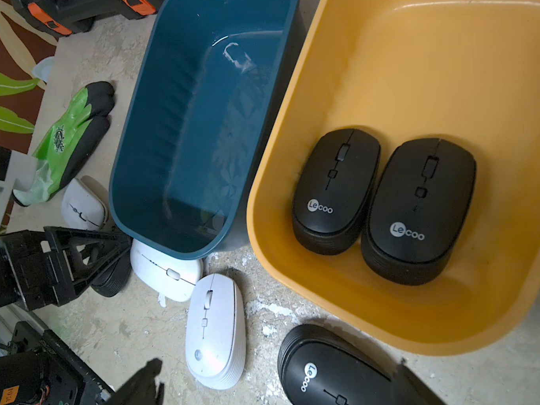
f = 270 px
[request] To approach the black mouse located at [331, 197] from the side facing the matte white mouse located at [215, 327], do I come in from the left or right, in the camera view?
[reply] left
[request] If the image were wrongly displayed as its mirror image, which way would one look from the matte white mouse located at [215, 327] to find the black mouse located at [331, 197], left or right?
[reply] left
